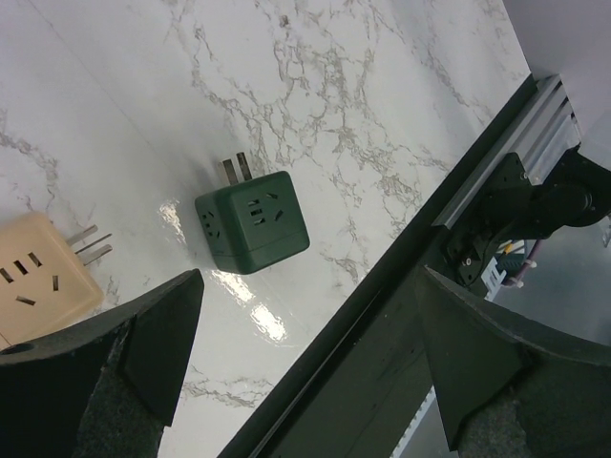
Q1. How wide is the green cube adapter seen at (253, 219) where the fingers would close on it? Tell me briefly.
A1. Maybe 2.7 in.

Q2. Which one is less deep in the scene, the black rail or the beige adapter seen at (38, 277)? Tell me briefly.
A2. The beige adapter is the nearer one.

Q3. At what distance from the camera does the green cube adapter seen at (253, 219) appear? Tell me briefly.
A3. It's roughly 9.3 in from the lens.

